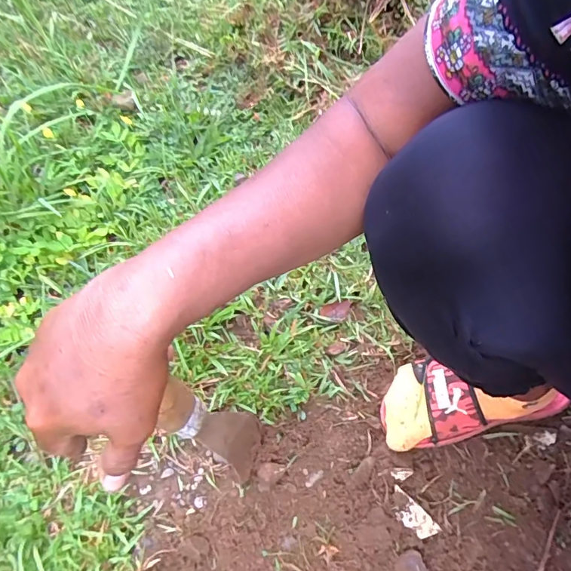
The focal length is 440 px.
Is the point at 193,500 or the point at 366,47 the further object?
the point at 366,47

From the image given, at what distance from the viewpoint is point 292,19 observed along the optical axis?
0.852 metres

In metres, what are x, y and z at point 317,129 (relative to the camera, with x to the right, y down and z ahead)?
(0.022, -0.106, 0.297)

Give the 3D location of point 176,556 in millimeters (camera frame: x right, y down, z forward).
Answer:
(-130, 327, 533)

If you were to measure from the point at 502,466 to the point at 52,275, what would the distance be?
0.689 m

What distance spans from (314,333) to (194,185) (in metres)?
0.330

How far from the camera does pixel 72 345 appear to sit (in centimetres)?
24.4

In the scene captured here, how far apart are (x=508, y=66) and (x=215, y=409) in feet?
1.693

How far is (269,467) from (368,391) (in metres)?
0.165

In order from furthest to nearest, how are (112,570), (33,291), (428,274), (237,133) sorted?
(237,133) > (33,291) > (112,570) > (428,274)

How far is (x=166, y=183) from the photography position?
760 millimetres

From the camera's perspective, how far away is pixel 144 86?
0.866 metres

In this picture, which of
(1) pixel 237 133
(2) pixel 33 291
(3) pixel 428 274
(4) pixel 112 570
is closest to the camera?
(3) pixel 428 274

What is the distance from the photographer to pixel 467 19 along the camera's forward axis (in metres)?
0.226

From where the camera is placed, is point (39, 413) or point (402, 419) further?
point (402, 419)

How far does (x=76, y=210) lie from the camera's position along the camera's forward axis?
0.716m

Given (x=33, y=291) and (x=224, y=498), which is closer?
(x=224, y=498)

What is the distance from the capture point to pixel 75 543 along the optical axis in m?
0.522

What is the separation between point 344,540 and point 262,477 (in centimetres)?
12.3

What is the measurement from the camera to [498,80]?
0.749ft

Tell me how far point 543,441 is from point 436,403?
161mm

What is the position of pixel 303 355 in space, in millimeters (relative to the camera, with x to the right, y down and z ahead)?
(27, 99, 613)

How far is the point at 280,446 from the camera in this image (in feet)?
1.880
